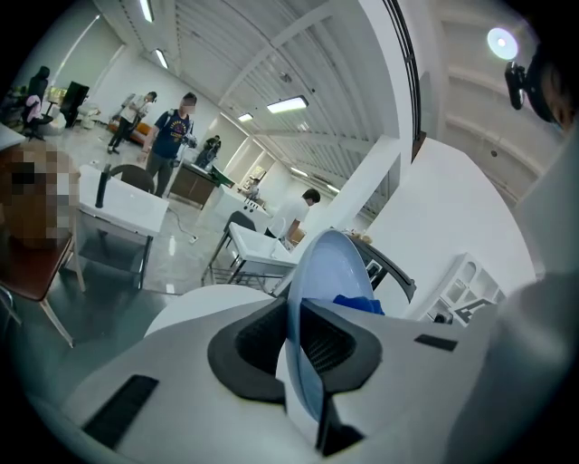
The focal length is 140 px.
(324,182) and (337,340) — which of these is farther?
(324,182)

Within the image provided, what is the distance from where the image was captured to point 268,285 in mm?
1654

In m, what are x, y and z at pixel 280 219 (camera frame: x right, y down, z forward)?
(-0.127, -0.164, 2.017)

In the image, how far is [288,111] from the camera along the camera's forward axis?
246.6 cm

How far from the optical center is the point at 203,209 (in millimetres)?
2702

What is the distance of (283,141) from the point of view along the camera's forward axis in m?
4.288

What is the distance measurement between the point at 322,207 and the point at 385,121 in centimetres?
399.9

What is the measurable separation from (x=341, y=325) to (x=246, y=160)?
18.598ft

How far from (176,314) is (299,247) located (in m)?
1.326

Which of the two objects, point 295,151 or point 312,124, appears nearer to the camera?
point 312,124

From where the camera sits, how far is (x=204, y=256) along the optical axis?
1.645 m

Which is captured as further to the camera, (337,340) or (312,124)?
(312,124)

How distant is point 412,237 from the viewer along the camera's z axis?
5.182ft

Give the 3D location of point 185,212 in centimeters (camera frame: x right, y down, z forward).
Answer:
(-190.6, -33.3, 213.4)

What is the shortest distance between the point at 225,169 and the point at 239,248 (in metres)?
4.728

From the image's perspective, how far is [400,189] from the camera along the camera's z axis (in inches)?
72.79

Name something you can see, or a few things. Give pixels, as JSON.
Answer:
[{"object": "plate", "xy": [333, 271]}]

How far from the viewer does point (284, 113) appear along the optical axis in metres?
2.652
